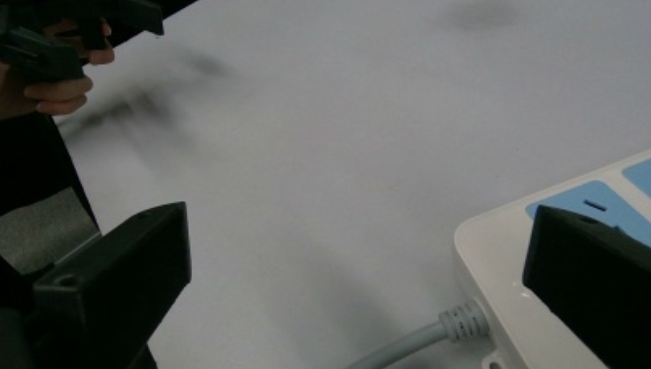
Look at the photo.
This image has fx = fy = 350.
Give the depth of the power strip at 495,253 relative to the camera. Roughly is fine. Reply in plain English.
The power strip at 495,253 lies at roughly 0.14 m from the camera.
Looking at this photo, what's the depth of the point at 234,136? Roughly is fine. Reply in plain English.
In this image, the depth of the point at 234,136 is roughly 0.29 m.
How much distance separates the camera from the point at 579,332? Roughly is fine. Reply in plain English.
In camera coordinates, the point at 579,332 has a depth of 0.07 m.
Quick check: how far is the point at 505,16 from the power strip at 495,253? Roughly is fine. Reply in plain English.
The distance separating the point at 505,16 and the power strip at 495,253 is roughly 0.23 m.
